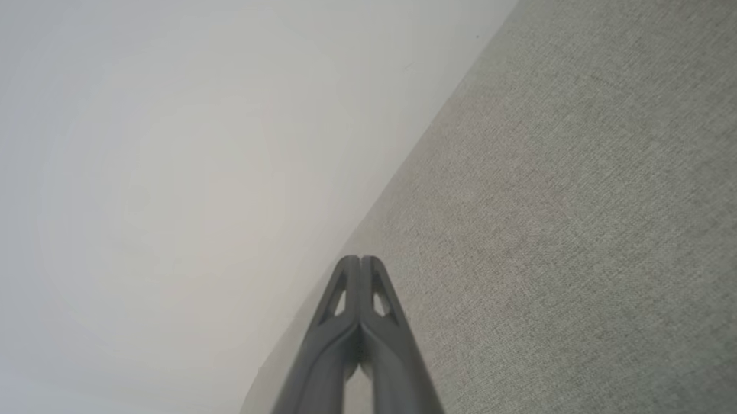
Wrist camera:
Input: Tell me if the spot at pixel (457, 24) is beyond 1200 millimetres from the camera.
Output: nope
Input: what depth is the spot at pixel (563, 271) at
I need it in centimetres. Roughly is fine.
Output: 18 centimetres
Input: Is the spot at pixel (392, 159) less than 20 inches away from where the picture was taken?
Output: nope
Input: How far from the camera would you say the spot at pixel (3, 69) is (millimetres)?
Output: 399 millimetres
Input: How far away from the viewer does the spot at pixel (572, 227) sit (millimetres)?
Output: 186 millimetres
